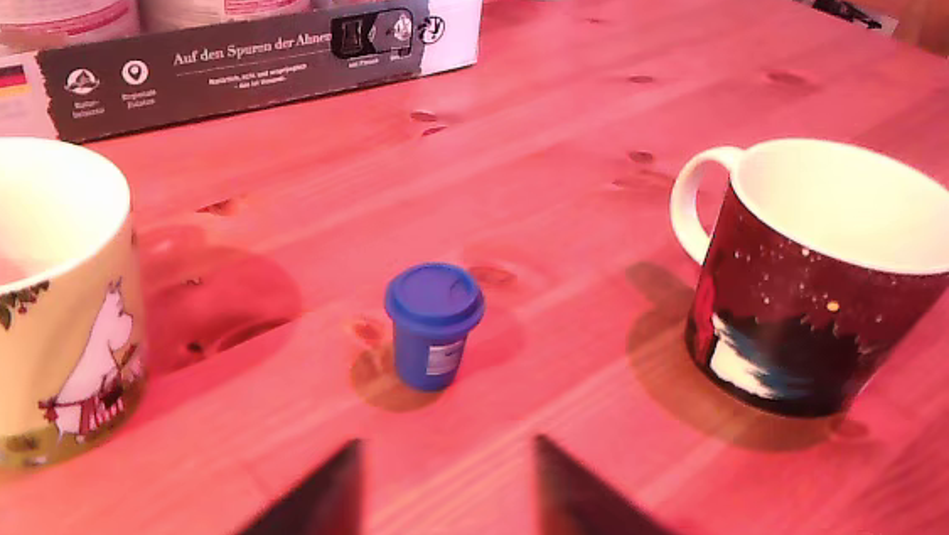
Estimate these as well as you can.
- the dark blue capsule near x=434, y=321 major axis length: 2 in.
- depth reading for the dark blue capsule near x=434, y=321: 10 in.
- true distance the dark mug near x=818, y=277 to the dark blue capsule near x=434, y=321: 5 in.
